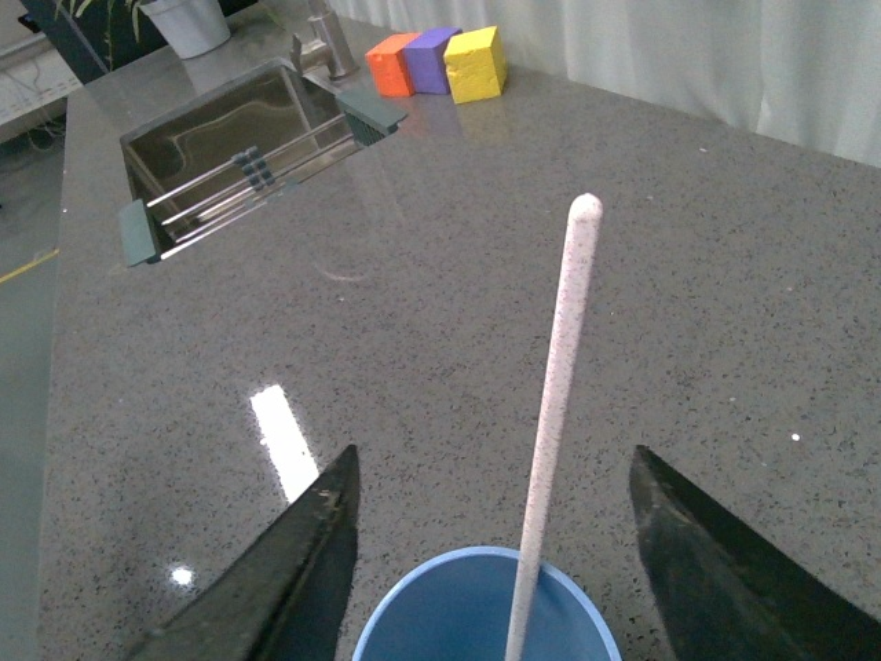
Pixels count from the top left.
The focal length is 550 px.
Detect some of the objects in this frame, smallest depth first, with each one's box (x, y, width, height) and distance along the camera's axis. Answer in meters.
white stick: [505, 194, 98, 467], 0.107 m
white curtain: [332, 0, 549, 165], 0.412 m
yellow cube: [445, 26, 62, 77], 0.642 m
purple cube: [403, 28, 60, 66], 0.682 m
orange cube: [366, 33, 52, 63], 0.718 m
metal faucet: [290, 0, 69, 80], 0.846 m

